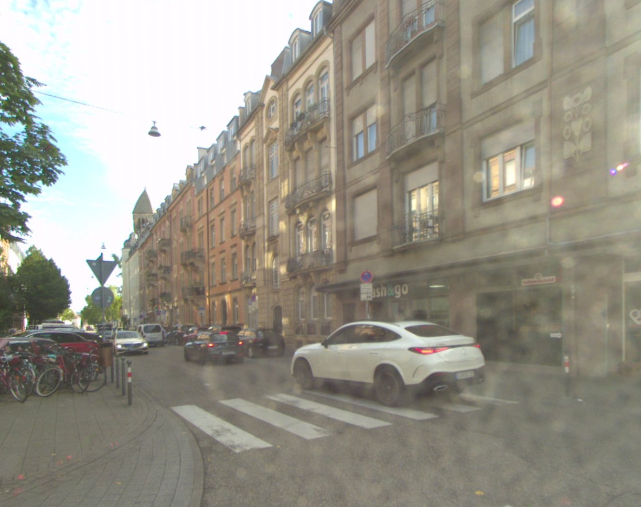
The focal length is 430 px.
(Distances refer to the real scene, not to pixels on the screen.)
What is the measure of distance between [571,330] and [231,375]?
34.2ft

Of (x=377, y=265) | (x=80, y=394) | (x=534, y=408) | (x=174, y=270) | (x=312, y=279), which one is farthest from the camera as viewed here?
(x=174, y=270)

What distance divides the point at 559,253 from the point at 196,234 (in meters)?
38.4

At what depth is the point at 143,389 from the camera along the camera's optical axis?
11978 mm

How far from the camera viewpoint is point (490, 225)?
1354cm

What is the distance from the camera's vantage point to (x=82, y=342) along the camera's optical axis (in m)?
14.8

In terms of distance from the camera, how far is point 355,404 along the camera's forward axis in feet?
28.2

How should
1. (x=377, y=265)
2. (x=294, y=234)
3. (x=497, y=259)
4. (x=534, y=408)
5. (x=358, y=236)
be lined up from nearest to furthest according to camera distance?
1. (x=534, y=408)
2. (x=497, y=259)
3. (x=377, y=265)
4. (x=358, y=236)
5. (x=294, y=234)

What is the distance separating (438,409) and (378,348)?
165 centimetres

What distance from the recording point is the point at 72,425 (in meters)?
7.17

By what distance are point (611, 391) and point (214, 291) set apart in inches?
1328

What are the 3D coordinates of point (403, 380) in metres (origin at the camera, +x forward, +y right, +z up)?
(7.31, 1.45, -2.19)

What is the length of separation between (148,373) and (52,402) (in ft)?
21.1

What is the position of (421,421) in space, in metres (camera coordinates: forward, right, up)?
(6.95, 1.70, -2.79)

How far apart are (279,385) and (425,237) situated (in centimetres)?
733

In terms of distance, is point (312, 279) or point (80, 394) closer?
point (80, 394)

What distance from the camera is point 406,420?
278 inches

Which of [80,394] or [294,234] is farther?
[294,234]

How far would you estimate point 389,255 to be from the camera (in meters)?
17.2

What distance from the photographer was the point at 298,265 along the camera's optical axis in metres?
24.9

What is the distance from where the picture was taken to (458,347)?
720 cm

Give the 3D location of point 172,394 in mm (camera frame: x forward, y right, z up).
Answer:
(10822, -3873, -3634)
